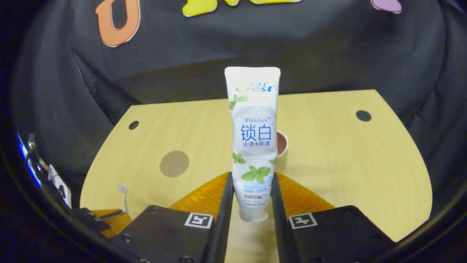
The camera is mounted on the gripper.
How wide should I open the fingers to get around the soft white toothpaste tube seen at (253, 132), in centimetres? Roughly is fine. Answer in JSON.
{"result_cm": 3}
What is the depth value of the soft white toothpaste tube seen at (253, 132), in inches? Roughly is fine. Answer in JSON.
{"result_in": 5}
